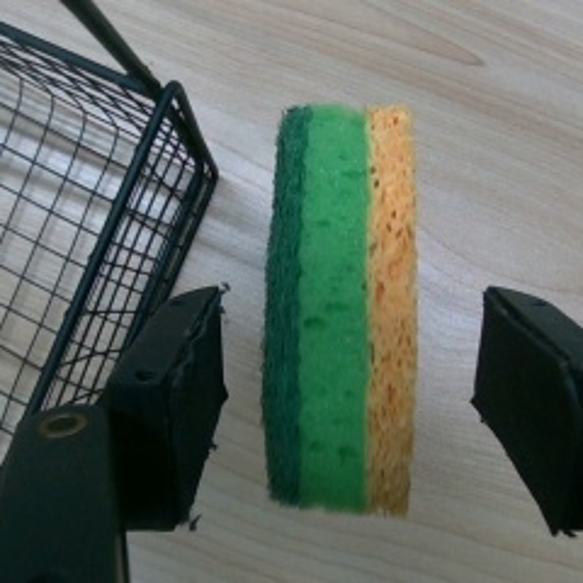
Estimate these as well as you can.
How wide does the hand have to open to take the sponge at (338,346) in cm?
around 2.6 centimetres
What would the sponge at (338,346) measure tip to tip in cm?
around 7.4 centimetres
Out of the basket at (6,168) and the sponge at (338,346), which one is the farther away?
the basket
